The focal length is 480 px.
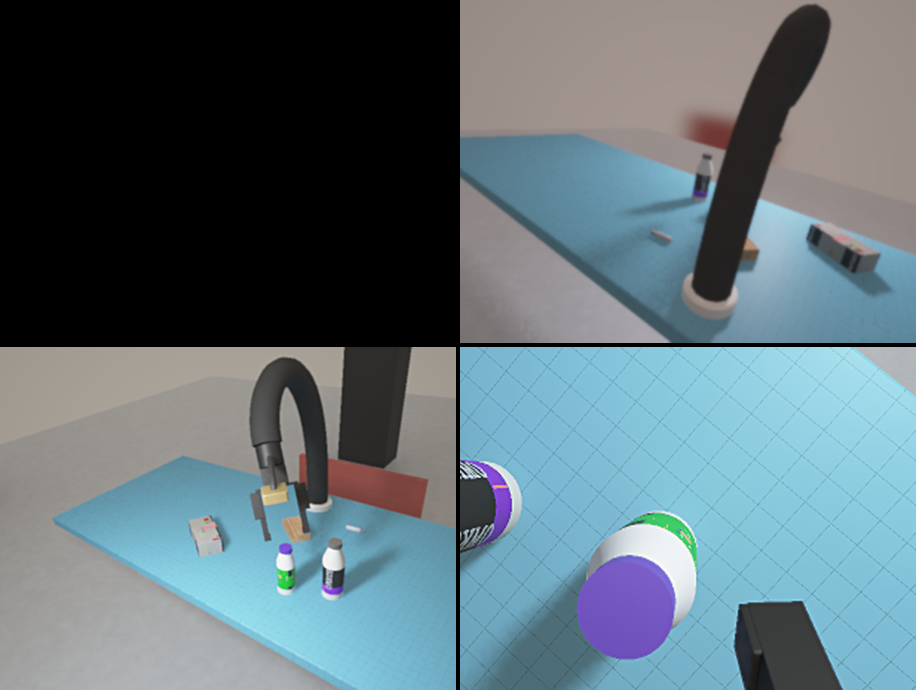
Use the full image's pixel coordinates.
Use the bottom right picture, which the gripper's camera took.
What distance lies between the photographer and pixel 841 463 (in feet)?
0.88

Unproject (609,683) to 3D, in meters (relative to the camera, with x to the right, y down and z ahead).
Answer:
(-0.046, 0.094, 0.282)

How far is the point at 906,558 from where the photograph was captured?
0.27 metres

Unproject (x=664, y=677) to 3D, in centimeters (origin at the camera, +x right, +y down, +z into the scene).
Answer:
(-1.4, 8.9, 28.1)

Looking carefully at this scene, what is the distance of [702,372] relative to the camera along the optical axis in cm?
26.5

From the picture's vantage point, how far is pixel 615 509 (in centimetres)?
27.3

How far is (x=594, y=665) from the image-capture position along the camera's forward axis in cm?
28.2

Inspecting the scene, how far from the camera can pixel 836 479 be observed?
0.27 metres

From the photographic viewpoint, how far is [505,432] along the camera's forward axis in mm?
271

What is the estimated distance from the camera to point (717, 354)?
0.26 m

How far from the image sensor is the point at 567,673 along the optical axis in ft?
0.93

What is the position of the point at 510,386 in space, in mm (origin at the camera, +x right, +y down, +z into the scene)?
(-104, -77, 268)
